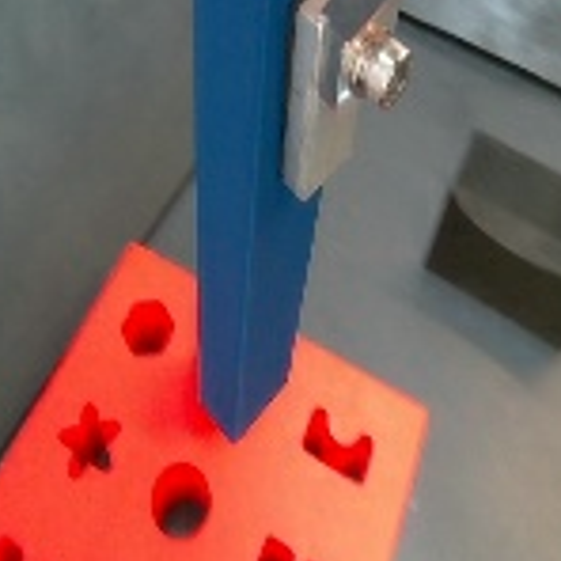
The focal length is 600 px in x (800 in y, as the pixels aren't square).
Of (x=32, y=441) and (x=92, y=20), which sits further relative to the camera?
(x=92, y=20)

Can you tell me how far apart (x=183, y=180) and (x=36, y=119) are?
141 mm

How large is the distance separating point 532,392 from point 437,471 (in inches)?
3.75

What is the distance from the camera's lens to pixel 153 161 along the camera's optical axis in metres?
0.506

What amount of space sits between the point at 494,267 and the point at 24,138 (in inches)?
14.37

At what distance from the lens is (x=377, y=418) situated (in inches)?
15.59

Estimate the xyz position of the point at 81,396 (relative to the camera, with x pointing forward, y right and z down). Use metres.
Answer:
(0.386, -0.132, 0.057)

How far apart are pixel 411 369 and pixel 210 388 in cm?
27.5

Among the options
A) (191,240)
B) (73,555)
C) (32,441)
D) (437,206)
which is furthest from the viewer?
(437,206)

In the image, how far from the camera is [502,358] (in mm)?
481

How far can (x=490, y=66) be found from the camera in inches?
24.92

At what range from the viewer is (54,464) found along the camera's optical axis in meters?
0.366

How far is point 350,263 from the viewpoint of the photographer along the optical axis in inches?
20.10

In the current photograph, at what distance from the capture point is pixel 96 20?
0.467 metres

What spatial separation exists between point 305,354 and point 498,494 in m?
0.157

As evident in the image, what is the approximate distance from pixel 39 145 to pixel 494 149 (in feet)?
1.259

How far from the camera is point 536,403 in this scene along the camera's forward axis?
467mm

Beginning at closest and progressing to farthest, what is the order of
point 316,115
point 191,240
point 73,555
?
point 316,115 → point 73,555 → point 191,240

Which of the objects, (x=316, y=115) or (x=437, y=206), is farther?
(x=437, y=206)

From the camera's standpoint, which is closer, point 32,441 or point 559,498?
point 32,441

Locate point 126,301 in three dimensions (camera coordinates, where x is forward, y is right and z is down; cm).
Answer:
(42.0, -11.0, 1.1)

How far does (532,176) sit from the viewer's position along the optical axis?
527 millimetres

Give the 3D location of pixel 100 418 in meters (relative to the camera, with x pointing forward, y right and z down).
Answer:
(0.381, -0.117, 0.067)
